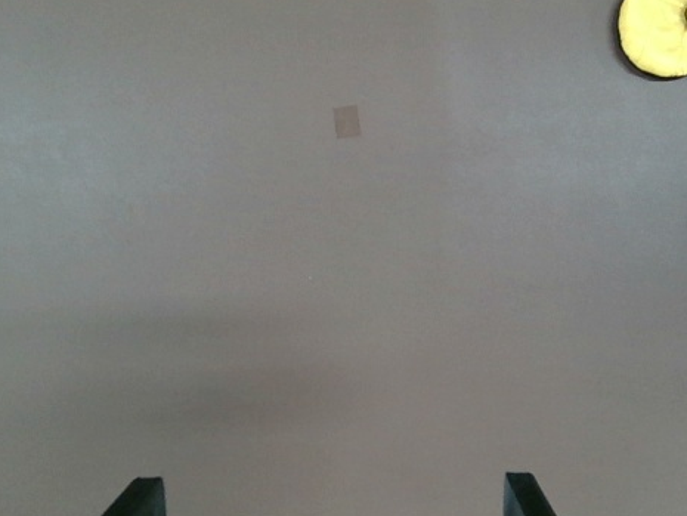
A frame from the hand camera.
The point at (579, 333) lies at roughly 555 millimetres from the camera.
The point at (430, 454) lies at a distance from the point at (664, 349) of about 256 millimetres.
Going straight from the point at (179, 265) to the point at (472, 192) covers 301 millimetres.
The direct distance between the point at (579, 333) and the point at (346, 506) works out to 298 millimetres.
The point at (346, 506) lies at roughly 592 millimetres from the camera.
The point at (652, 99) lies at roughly 531 millimetres from the camera.
